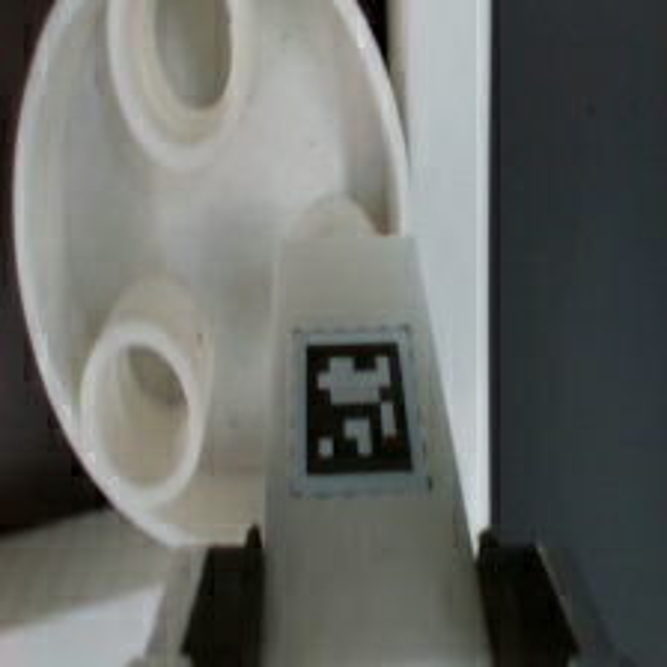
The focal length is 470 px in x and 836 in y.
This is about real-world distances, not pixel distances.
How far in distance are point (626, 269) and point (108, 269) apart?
173 mm

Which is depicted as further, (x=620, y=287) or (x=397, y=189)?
(x=620, y=287)

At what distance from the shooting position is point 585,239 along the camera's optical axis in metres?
0.163

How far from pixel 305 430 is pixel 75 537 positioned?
126 millimetres

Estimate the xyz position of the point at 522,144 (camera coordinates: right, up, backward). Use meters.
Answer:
(0.060, 0.034, -0.154)

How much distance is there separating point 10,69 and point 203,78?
58 mm

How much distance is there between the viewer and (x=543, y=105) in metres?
0.152

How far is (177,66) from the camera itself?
0.132 m

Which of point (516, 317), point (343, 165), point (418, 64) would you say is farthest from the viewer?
point (516, 317)

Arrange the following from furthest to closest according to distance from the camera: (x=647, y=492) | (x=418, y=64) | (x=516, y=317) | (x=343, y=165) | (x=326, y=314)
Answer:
(x=647, y=492) > (x=516, y=317) > (x=343, y=165) > (x=418, y=64) > (x=326, y=314)

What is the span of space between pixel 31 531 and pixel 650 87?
9.10 inches

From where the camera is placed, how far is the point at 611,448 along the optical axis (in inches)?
7.20

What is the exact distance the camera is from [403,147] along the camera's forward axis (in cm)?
12.1

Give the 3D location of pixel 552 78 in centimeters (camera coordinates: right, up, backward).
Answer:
(6.8, 4.5, -15.1)

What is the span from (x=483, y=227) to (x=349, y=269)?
0.049m

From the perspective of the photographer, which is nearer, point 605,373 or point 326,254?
point 326,254

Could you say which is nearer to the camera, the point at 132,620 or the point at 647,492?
the point at 132,620

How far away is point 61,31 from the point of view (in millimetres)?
109

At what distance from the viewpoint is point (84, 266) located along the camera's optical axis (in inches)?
5.48

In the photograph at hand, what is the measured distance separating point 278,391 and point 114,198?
83 millimetres

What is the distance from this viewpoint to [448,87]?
0.119m

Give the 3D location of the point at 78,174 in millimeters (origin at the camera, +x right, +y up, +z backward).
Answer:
(-74, 25, -135)

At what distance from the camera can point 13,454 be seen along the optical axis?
0.538 ft
